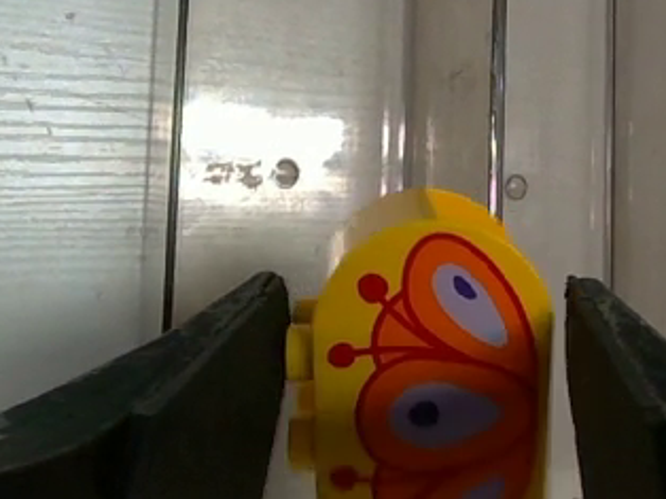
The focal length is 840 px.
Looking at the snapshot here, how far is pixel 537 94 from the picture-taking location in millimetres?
278

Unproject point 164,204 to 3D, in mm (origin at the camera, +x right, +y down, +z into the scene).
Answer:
(-46, -13, 243)

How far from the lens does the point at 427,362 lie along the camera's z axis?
0.137m

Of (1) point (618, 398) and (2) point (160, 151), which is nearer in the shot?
(1) point (618, 398)

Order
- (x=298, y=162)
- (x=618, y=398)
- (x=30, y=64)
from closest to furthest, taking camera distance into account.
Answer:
1. (x=618, y=398)
2. (x=30, y=64)
3. (x=298, y=162)

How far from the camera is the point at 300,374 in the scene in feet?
0.460

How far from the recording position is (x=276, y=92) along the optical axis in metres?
0.251

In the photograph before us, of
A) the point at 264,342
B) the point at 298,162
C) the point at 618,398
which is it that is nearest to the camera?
the point at 618,398

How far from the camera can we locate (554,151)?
11.05 inches

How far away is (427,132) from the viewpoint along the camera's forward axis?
0.262 m

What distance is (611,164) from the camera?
0.944 ft

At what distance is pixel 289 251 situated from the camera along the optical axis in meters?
0.253

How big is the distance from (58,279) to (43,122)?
4.2cm

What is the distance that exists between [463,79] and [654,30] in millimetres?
112

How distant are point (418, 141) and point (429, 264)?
0.440ft

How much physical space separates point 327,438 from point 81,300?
0.391ft

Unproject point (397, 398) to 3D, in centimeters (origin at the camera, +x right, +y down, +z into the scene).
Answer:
(1.1, 2.4, 13.8)

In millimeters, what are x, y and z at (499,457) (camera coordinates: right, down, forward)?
(28, 35, 139)

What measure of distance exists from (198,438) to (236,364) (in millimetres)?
17

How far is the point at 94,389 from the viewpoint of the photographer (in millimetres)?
97

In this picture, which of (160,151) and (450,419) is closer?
(450,419)

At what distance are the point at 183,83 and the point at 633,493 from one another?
0.571 feet
